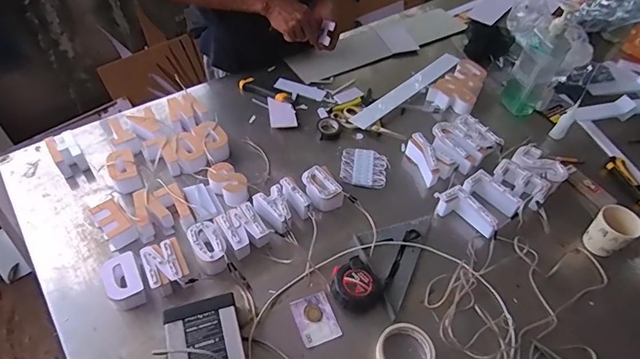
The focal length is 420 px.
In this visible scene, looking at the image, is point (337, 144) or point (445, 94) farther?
point (445, 94)

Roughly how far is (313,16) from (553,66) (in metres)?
0.601

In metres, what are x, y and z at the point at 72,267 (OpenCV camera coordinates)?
(-0.442, 0.158, 0.758)

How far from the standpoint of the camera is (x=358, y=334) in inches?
27.93

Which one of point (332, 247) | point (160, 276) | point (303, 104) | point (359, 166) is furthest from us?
point (303, 104)

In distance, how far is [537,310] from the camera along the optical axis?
0.761 m

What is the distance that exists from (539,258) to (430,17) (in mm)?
953

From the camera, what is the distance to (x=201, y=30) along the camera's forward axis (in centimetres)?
114.4

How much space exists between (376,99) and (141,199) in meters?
0.617

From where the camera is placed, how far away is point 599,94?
45.54 inches

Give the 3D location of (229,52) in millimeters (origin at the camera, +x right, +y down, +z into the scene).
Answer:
(-248, -346, 1159)

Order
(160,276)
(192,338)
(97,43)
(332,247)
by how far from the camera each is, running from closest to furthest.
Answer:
(192,338)
(160,276)
(332,247)
(97,43)

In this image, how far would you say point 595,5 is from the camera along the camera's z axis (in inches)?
52.32

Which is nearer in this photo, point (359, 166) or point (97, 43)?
point (359, 166)

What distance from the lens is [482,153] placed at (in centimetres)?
97.6

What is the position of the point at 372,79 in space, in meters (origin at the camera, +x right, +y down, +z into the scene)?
(0.144, -0.274, 1.165)

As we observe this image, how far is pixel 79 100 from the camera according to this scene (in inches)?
65.13

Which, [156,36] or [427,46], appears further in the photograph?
[156,36]

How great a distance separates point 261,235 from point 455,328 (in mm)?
374

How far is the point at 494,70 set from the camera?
4.083 feet

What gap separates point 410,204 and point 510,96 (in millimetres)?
465

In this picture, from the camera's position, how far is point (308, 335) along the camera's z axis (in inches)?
27.80

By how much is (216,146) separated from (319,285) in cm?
37.6
